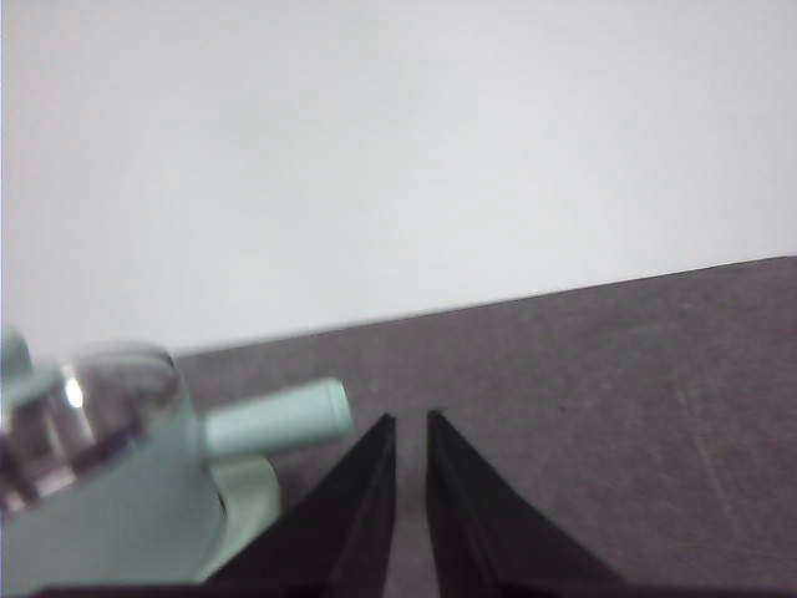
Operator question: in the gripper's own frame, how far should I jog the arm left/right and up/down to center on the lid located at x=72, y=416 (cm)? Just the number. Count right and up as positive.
(-17.4, -9.1)
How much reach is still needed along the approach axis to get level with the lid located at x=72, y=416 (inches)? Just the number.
5.7
